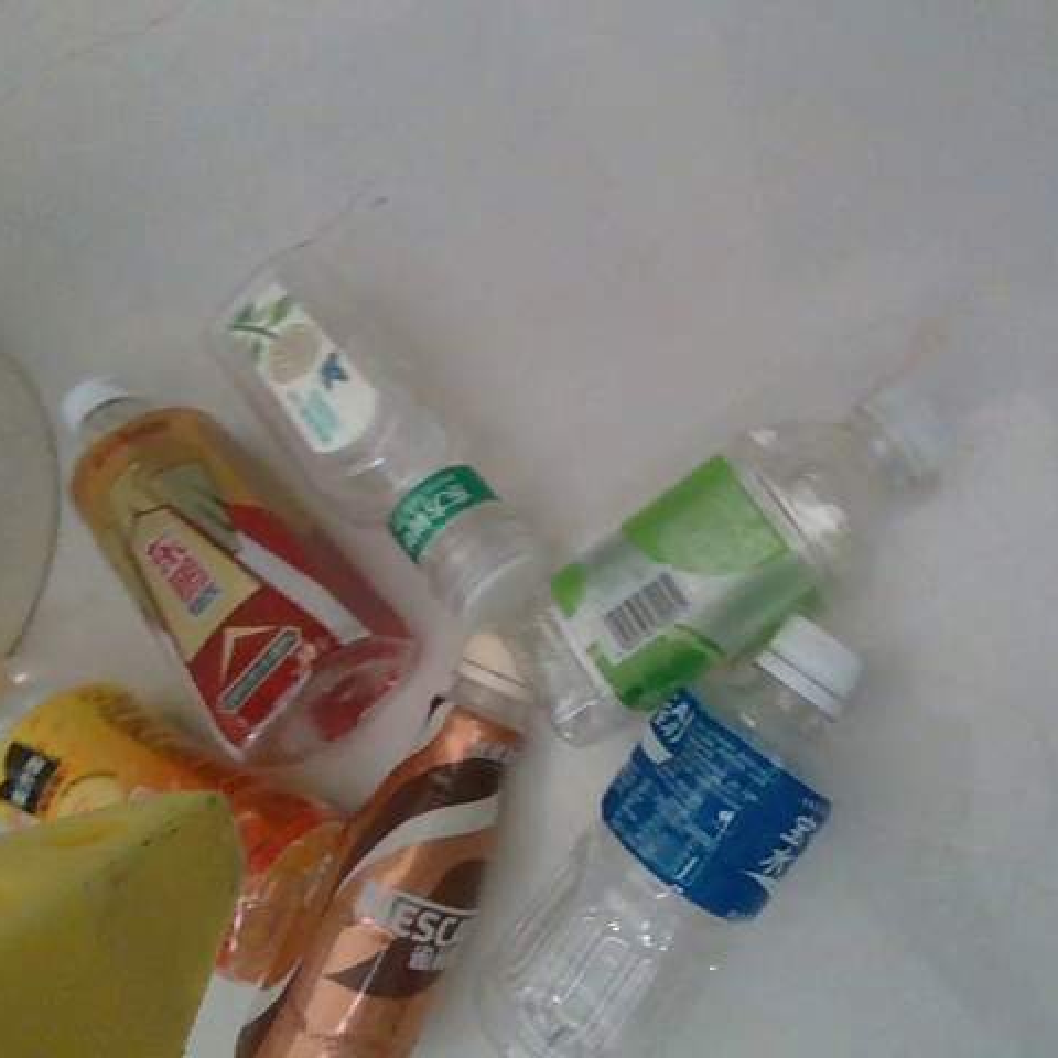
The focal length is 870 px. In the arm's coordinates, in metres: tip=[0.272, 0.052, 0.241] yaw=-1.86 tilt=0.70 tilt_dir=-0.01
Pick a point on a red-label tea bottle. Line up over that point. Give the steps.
Red-label tea bottle: at (228, 585)
Where the gripper would land: (793, 755)
Error right in the image: about -0.194 m
Error up in the image: about 0.055 m
Image right, in the arm's axes = (cos(yaw), sin(yaw)) = (cos(-1.86), sin(-1.86)) = (-0.285, -0.958)
Image up, in the arm's axes = (-sin(yaw), cos(yaw)) = (0.958, -0.285)
Move = error right * image right + error up * image up = -0.194 * (-0.285, -0.958) + 0.055 * (0.958, -0.285) = (0.108, 0.170) m
Goal = tip + move = (0.272, 0.052) + (0.108, 0.170) = (0.380, 0.222) m
Distance to move = sqrt(0.108^2 + 0.170^2) = 0.201 m
Lined up before moving (within 0.02 m)? 0.201 >= 0.02, so no
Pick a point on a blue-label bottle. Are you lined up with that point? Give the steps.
Blue-label bottle: at (702, 816)
Where the gripper would land: (793, 755)
Error right in the image: about -0.025 m
Error up in the image: about -0.017 m
Image right, in the arm's axes = (cos(yaw), sin(yaw)) = (cos(-1.86), sin(-1.86)) = (-0.285, -0.958)
Image up, in the arm's axes = (-sin(yaw), cos(yaw)) = (0.958, -0.285)
Move = error right * image right + error up * image up = -0.025 * (-0.285, -0.958) + (-0.017) * (0.958, -0.285) = (-0.009, 0.029) m
Goal = tip + move = (0.272, 0.052) + (-0.009, 0.029) = (0.263, 0.081) m
Distance to move = sqrt((-0.009)^2 + 0.029^2) = 0.030 m
Lined up (within 0.02 m)? 0.030 >= 0.02, so no
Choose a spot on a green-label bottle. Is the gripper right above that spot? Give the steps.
Green-label bottle: at (679, 574)
Where the gripper would land: (793, 755)
Error right in the image: about -0.033 m
Error up in the image: about 0.055 m
Image right, in the arm's axes = (cos(yaw), sin(yaw)) = (cos(-1.86), sin(-1.86)) = (-0.285, -0.958)
Image up, in the arm's axes = (-sin(yaw), cos(yaw)) = (0.958, -0.285)
Move = error right * image right + error up * image up = -0.033 * (-0.285, -0.958) + 0.055 * (0.958, -0.285) = (0.062, 0.016) m
Goal = tip + move = (0.272, 0.052) + (0.062, 0.016) = (0.334, 0.068) m
Distance to move = sqrt(0.062^2 + 0.016^2) = 0.064 m
Lined up (within 0.02 m)? 0.064 >= 0.02, so no
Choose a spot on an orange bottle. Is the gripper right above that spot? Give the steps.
Orange bottle: at (106, 772)
Where the gripper would land: (793, 755)
Error right in the image: about -0.246 m
Error up in the image: about -0.011 m
Image right, in the arm's axes = (cos(yaw), sin(yaw)) = (cos(-1.86), sin(-1.86)) = (-0.285, -0.958)
Image up, in the arm's axes = (-sin(yaw), cos(yaw)) = (0.958, -0.285)
Move = error right * image right + error up * image up = -0.246 * (-0.285, -0.958) + (-0.011) * (0.958, -0.285) = (0.060, 0.239) m
Goal = tip + move = (0.272, 0.052) + (0.060, 0.239) = (0.332, 0.291) m
Distance to move = sqrt(0.060^2 + 0.239^2) = 0.246 m
Lined up (within 0.02 m)? 0.246 >= 0.02, so no
